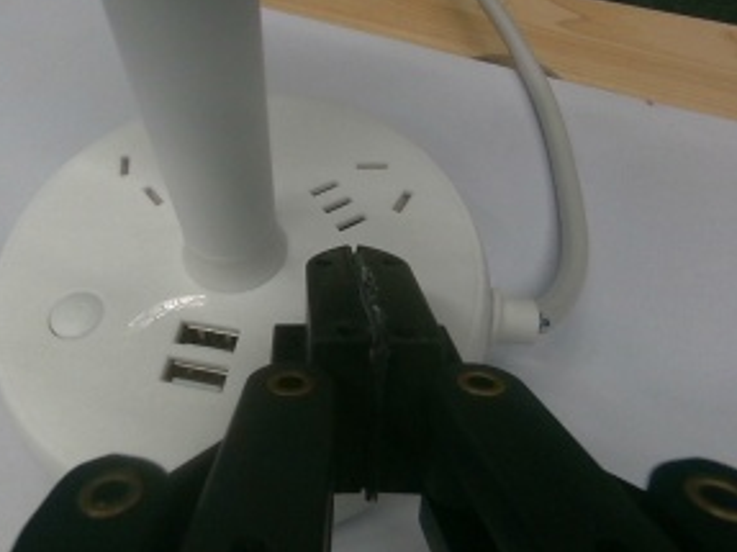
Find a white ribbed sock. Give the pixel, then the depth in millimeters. can't see any white ribbed sock
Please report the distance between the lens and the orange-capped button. not in this picture
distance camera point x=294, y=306 roughly 122 mm
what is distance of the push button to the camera roughly 118 mm
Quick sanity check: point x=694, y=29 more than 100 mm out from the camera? yes
